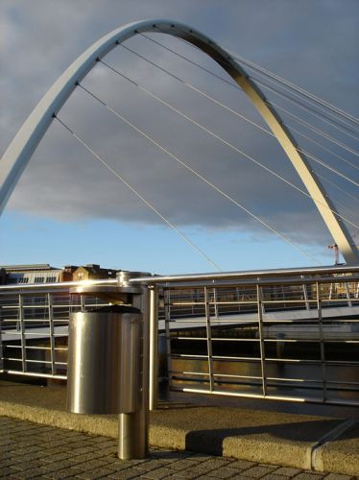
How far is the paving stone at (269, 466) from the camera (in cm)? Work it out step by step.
Edges: (259, 465), (277, 467)
Real span: about 11.6 cm
Apparent span = sqrt((277 - 259)^2 + (467 - 465)^2) = 18 px
Focal length: about 530 px
Distance from the camera = focal length * real span / apparent span = 530 * 11.6 / 18 = 341.6 cm
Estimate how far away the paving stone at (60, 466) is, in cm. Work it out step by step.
Edges: (45, 467), (76, 467)
Real span: about 19.9 cm
Apparent span = 76 - 45 = 31 px
Distance from the camera = focal length * real span / apparent span = 530 * 19.9 / 31 = 340.2 cm
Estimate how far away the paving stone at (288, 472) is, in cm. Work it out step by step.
Edges: (277, 468), (299, 473)
Real span: about 13.1 cm
Apparent span = sqrt((299 - 277)^2 + (473 - 468)^2) = 23 px
Distance from the camera = focal length * real span / apparent span = 530 * 13.1 / 23 = 301.9 cm
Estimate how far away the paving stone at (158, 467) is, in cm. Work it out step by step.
Edges: (137, 467), (171, 469)
Real span: about 21.7 cm
Apparent span = sqrt((171 - 137)^2 + (469 - 467)^2) = 34 px
Distance from the camera = focal length * real span / apparent span = 530 * 21.7 / 34 = 338.3 cm
